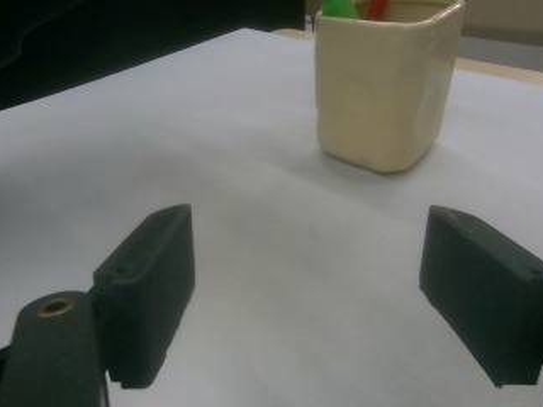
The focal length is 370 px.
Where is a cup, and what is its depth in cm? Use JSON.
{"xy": [384, 60], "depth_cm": 23.0}
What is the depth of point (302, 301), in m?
0.207
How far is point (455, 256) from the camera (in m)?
0.089
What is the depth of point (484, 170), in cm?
28.3
